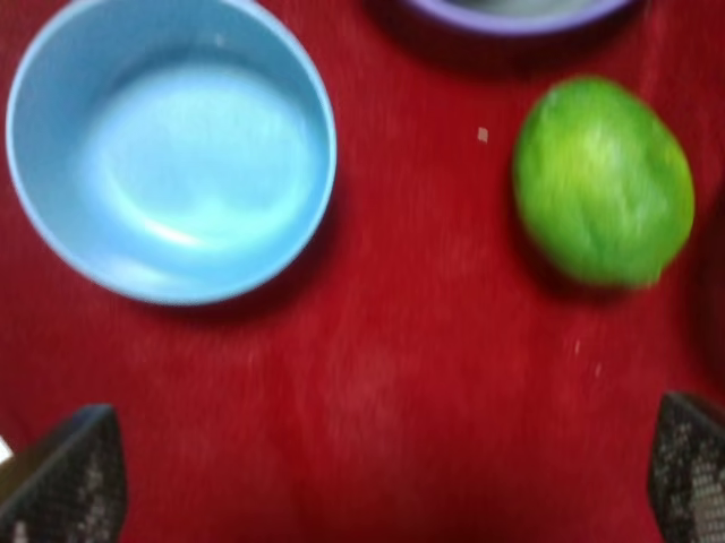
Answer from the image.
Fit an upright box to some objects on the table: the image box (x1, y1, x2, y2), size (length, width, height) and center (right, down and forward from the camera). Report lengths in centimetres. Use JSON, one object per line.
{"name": "green lime", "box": [514, 76, 694, 287], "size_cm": [7.2, 6.4, 6.2], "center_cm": [8.9, -3.5, 27.4]}

